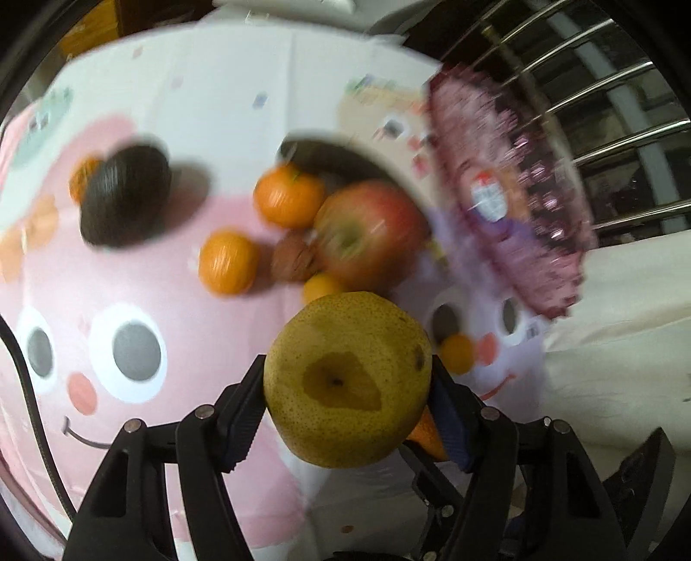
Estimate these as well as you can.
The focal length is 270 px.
If the image were spun half a turn in its own plane, would the avocado near (125, 197) lie to the left or right of the big red apple near (372, 232)? Answer in JSON.

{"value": "right"}

If the avocado near (125, 197) had been mistakenly moved to exactly where the big red apple near (372, 232) is, which way would it need to go back in the image, left or right? Answer in JSON.

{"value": "left"}

